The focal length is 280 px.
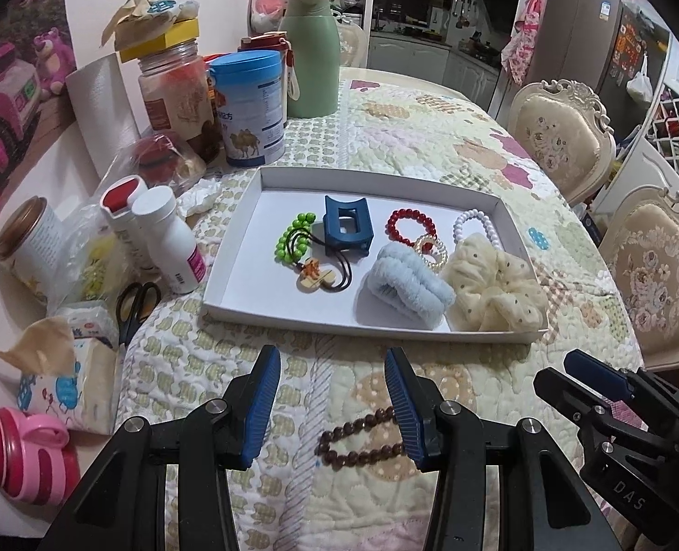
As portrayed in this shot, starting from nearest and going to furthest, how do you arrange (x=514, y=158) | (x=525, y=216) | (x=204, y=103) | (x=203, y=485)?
(x=203, y=485), (x=204, y=103), (x=525, y=216), (x=514, y=158)

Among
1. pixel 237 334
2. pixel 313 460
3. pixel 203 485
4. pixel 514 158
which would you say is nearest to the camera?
pixel 203 485

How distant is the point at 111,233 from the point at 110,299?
73 mm

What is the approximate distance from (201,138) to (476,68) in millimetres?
2934

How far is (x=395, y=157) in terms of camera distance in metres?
0.433

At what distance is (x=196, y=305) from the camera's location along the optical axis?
9.78 inches

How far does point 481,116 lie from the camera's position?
64.6 cm

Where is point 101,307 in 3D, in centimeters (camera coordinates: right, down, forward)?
(-23.2, 2.8, 20.5)

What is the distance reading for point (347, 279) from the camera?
28.5 centimetres

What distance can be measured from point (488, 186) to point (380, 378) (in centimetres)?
37.2

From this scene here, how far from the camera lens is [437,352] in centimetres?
24.8

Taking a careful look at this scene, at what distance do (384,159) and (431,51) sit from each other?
130.72 inches

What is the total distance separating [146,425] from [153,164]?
1.184ft

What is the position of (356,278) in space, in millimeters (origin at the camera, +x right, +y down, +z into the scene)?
(17, 3, 287)

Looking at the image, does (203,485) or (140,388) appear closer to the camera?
(203,485)

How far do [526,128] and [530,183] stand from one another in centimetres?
58.0

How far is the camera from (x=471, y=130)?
56.5cm

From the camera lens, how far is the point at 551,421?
204mm

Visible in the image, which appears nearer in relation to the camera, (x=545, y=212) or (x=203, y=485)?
(x=203, y=485)

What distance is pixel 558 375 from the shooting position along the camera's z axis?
11.6 centimetres

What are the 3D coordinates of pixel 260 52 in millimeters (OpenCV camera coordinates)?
(-106, -315, 297)

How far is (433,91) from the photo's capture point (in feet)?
2.393

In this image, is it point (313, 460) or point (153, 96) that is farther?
point (153, 96)
